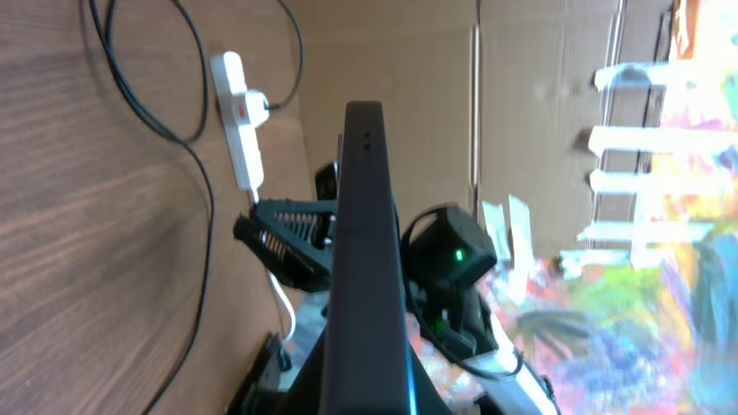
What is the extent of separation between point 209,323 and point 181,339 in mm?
60

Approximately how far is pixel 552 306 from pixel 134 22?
1.158 m

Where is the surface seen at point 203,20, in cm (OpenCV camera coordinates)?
(-23.6, -26.7, 52.8)

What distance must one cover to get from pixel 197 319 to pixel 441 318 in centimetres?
31.2

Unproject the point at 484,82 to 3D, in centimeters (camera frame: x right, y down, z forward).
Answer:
(27.3, -29.9, 88.8)

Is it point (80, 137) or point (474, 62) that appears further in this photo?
point (474, 62)

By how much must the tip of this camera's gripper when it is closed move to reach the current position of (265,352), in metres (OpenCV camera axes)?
(-0.184, 0.222, 0.568)

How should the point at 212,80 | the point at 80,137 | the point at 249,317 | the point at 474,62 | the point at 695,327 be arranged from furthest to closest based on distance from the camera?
the point at 695,327 > the point at 474,62 > the point at 249,317 > the point at 212,80 > the point at 80,137

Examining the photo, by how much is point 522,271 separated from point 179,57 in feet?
3.190

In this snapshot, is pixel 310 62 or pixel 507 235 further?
pixel 507 235

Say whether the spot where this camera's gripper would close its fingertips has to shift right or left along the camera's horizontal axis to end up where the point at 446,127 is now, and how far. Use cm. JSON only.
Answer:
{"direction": "right", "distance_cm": 19.2}

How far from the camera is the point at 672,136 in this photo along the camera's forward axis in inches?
35.05

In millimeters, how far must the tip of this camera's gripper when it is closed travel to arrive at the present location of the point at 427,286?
287

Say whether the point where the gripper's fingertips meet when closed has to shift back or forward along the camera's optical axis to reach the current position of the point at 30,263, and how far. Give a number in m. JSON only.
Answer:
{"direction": "forward", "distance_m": 0.183}

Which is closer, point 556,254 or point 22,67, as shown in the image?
point 22,67

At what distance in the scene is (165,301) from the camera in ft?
1.390

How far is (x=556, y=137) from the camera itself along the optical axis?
2.998 ft

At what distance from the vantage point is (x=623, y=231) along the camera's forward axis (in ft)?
3.230

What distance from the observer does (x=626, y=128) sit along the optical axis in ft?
2.906

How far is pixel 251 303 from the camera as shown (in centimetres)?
63.6

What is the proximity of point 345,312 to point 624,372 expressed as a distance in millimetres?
1427

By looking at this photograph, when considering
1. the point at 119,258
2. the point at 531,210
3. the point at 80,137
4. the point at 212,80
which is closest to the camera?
the point at 80,137

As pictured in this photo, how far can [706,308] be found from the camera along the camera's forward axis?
1045 millimetres

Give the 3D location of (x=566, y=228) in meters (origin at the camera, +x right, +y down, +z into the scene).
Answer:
(0.523, 0.055, 0.993)

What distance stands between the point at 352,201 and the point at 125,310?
37.4 centimetres

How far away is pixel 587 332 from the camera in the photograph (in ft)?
3.655

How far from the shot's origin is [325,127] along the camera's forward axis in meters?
0.970
